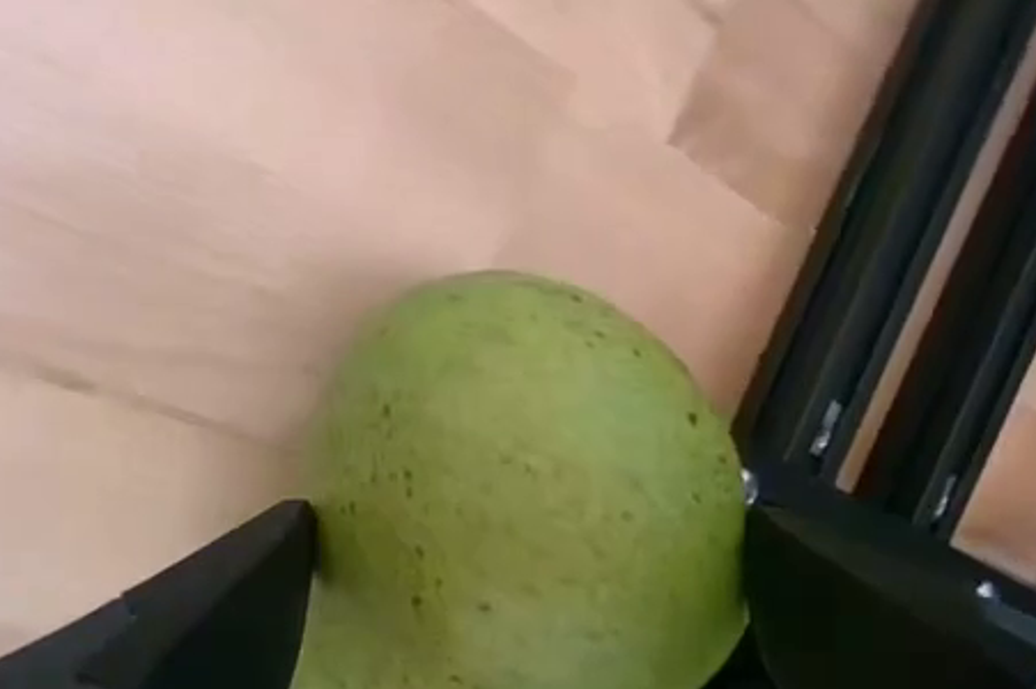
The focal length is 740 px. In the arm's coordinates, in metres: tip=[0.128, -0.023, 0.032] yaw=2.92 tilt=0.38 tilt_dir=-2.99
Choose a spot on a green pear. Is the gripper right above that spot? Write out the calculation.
Green pear: pixel (524, 531)
Spot straight below the gripper: (545, 526)
Error right in the picture ~ -0.011 m
Error up in the picture ~ 0.006 m
Picture right, in the arm's axes = (cos(yaw), sin(yaw)) = (cos(2.92), sin(2.92)) = (-0.976, 0.220)
Picture up, in the arm's axes = (-sin(yaw), cos(yaw)) = (-0.220, -0.976)
Move = error right * picture right + error up * picture up = -0.011 * (-0.976, 0.220) + 0.006 * (-0.220, -0.976) = (0.009, -0.008) m
Target = tip + move = (0.128, -0.023) + (0.009, -0.008) = (0.137, -0.031) m
Length of the move = sqrt(0.009**2 + (-0.008)**2) = 0.012 m
Lined up (within 0.02 m)? 0.012 < 0.02, so yes
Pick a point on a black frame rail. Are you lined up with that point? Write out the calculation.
Black frame rail: pixel (883, 244)
Spot straight below the gripper: (545, 526)
Error right in the picture ~ 0.115 m
Error up in the picture ~ 0.039 m
Picture right, in the arm's axes = (cos(yaw), sin(yaw)) = (cos(2.92), sin(2.92)) = (-0.976, 0.220)
Picture up, in the arm's axes = (-sin(yaw), cos(yaw)) = (-0.220, -0.976)
Move = error right * picture right + error up * picture up = 0.115 * (-0.976, 0.220) + 0.039 * (-0.220, -0.976) = (-0.121, -0.013) m
Target = tip + move = (0.128, -0.023) + (-0.121, -0.013) = (0.007, -0.036) m
Length of the move = sqrt((-0.121)**2 + (-0.013)**2) = 0.122 m
Lined up (within 0.02 m)? 0.122 >= 0.02, so no
